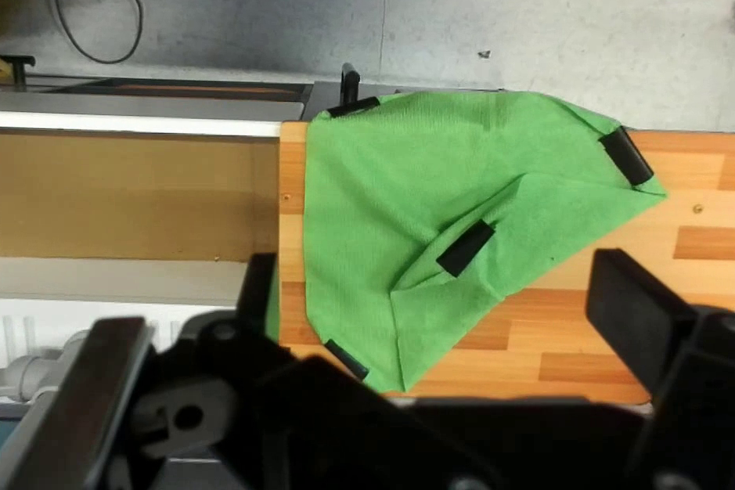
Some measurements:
Q: Before I pick it up, is the cloth wider than 50 centimetres?
A: No
Q: Tell me how far into the scene the white sink sits, measured from the camera. Measure in centimetres. Tell me briefly.
A: Maybe 50.7 centimetres.
Q: Looking at this photo, what's the depth of the grey faucet, in centimetres? Tell me briefly.
A: Around 52.6 centimetres.
Q: The cloth — depth, in centimetres? Tell me briefly.
A: The depth is 47.8 centimetres.
